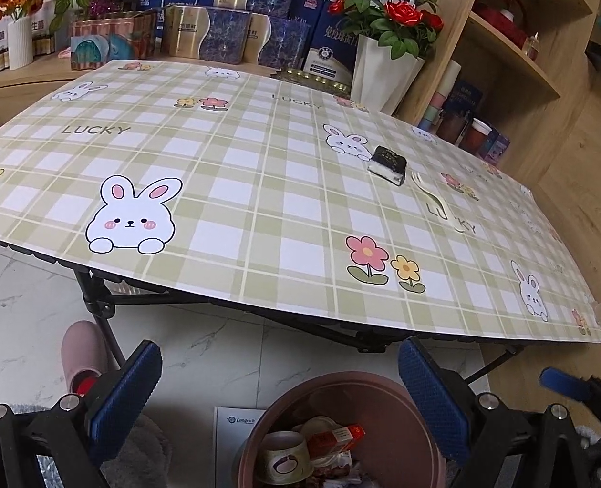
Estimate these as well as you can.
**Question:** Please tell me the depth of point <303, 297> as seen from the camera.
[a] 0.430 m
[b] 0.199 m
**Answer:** [b] 0.199 m

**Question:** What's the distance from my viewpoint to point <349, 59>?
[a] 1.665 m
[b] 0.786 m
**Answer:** [b] 0.786 m

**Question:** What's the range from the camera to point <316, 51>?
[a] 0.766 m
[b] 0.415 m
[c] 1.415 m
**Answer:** [a] 0.766 m

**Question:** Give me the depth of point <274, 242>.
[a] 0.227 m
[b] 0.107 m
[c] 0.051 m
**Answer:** [a] 0.227 m

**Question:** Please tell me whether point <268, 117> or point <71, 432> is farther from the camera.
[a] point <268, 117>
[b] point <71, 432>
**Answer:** [a] point <268, 117>

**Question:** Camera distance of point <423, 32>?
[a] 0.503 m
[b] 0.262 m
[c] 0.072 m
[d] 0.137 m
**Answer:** [a] 0.503 m

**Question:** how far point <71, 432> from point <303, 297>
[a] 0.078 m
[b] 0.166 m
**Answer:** [b] 0.166 m

